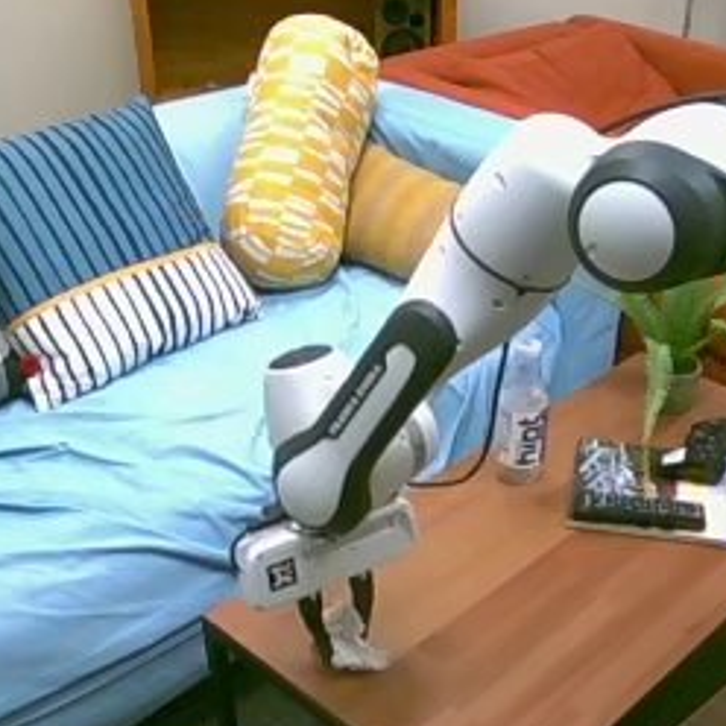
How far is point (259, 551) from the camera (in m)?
1.16
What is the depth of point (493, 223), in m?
0.89
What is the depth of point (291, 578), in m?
1.19
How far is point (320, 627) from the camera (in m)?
1.24
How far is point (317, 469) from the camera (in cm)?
100.7
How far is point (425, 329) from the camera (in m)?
0.92
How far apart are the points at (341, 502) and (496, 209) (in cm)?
28.7
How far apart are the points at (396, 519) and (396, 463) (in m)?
0.19
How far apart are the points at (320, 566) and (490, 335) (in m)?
0.37
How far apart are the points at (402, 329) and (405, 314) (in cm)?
1.2
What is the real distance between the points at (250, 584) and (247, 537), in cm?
4.7
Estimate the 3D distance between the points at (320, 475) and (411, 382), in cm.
12.7
